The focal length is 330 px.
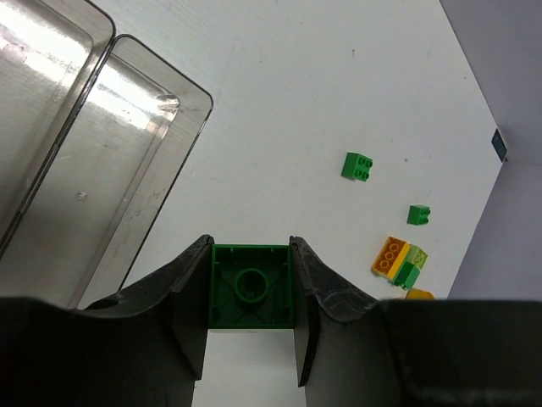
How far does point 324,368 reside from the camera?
0.202ft

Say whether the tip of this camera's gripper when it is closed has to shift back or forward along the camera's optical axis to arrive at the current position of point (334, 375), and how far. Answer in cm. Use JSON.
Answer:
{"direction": "back", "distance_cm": 8.5}

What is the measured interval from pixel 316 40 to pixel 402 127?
0.214 meters

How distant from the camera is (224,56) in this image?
0.310 m

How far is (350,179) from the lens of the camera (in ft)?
1.506

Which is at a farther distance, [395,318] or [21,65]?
[21,65]

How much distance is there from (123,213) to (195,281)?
21.4 centimetres

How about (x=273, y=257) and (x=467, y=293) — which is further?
(x=467, y=293)

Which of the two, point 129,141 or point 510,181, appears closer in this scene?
point 129,141

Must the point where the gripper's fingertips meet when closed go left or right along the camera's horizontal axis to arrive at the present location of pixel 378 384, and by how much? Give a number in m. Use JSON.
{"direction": "right", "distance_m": 0.020}

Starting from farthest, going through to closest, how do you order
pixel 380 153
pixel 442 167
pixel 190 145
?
1. pixel 442 167
2. pixel 380 153
3. pixel 190 145

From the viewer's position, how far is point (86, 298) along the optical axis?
0.287 meters

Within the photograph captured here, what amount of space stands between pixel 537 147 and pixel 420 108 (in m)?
0.409

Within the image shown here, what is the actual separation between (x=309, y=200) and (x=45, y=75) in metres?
0.296

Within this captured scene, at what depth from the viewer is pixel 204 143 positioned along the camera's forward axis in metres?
0.319

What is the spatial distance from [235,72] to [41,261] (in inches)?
9.24

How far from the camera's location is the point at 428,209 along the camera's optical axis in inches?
22.46

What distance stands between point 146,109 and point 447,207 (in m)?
0.608

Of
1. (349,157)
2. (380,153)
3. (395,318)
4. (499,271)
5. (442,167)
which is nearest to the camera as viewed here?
(395,318)

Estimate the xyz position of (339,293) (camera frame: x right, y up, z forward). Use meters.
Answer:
(0.018, -0.022, 0.082)

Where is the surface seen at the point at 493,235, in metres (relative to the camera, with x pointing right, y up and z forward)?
(0.557, -0.070, 0.801)

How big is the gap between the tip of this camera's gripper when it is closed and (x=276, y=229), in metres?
0.251

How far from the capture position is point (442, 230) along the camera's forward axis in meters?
0.670

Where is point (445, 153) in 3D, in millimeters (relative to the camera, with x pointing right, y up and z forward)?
(332, 98, 604)

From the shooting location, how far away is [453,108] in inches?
22.92

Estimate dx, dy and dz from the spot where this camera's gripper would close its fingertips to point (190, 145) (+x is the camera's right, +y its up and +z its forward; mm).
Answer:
(-50, 63, 101)

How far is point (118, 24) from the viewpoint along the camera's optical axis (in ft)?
0.830
